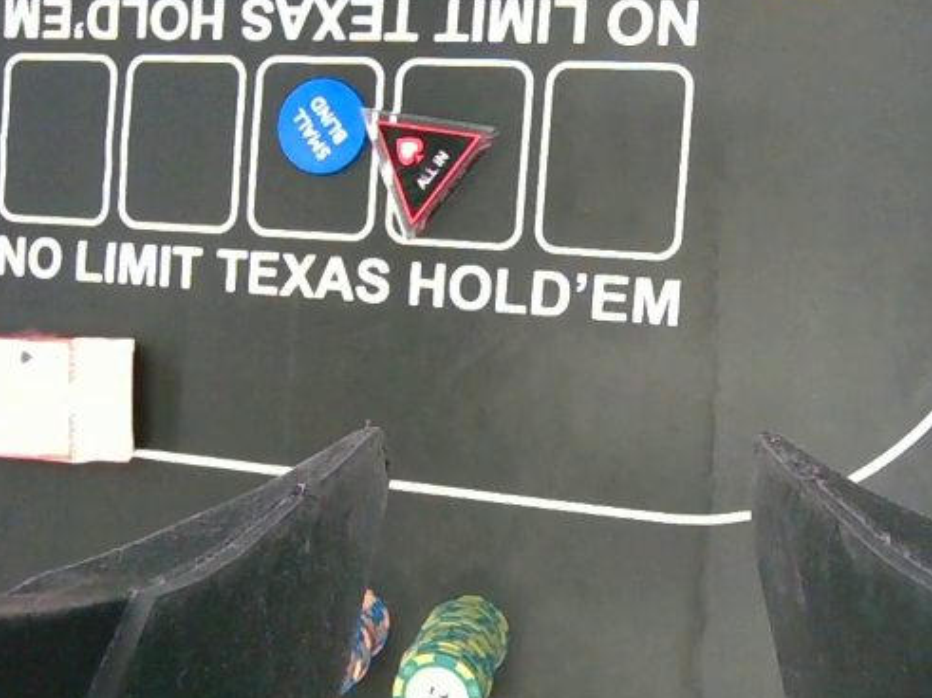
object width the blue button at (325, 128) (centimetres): 5
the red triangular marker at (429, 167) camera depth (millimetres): 372
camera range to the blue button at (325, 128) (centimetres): 38
